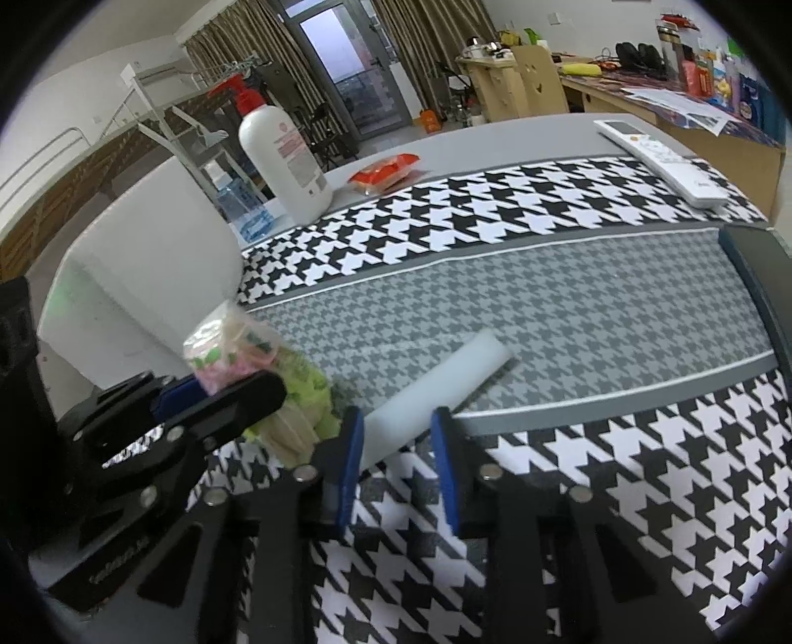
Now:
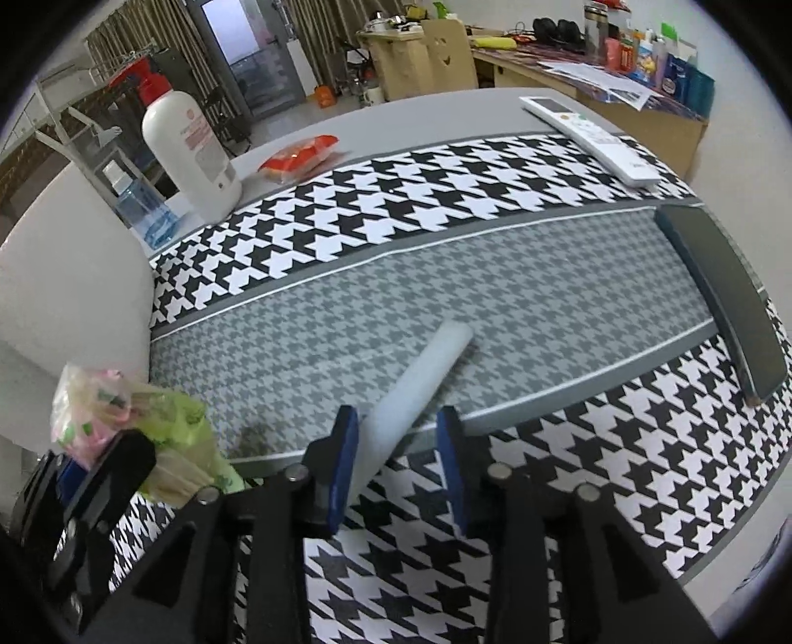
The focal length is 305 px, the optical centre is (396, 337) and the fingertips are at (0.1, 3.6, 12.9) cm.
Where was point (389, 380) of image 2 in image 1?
[419, 369]
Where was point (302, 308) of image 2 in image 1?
[361, 301]
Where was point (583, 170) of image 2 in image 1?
[649, 191]
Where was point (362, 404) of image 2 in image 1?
[388, 388]
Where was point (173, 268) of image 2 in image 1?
[262, 259]
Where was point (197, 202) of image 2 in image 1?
[288, 204]
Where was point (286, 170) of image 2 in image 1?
[371, 183]
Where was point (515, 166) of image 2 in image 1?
[580, 186]
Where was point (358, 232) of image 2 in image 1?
[423, 241]
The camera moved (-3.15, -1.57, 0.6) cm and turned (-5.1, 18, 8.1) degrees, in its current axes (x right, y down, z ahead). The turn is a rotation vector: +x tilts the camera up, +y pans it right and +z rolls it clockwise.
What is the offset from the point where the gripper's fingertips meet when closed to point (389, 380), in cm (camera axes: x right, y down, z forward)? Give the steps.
Match in image 1: (419, 369)
Lens distortion: small
With the camera's turn undone = (419, 369) rotated by (5.1, -18, -8.1) degrees = (325, 345)
Shift in x = 325 - 389 = -64 px
Pixels from centre = 325 - 396 = -71 px
Depth = (focal length * move right - pixels from centre * move ahead) / shift = (305 * (-3.15) - (-71) * 0.6) / (-64) = (-960.75 - (-42.6)) / (-64) = -918.15 / (-64) = 14.3 cm
Right of the camera = (x - centre x) * depth / focal length = (389 - 396) * 14.3 / 305 = -0.3 cm
Down from the camera = (y - centre y) * depth / focal length = (380 - 337) * 14.3 / 305 = 2.0 cm
Offset = (right, down, depth) - fingertips = (-0.3, 2.0, 14.3) - (0.1, 3.6, 12.9) = (-0.4, -1.6, 1.4) cm
Between the fingers? no
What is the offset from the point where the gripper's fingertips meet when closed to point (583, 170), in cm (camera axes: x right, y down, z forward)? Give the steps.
Match in image 1: (649, 191)
Lens distortion: too large to triangulate
Depth by eye ≈ 19.3 cm
Right of the camera ≈ 15.9 cm
Down from the camera ≈ -14.3 cm
Offset = (right, down, depth) - fingertips = (15.9, -14.3, 19.3) - (0.1, 3.6, 12.9) = (15.8, -17.9, 6.4) cm
Between the fingers? no
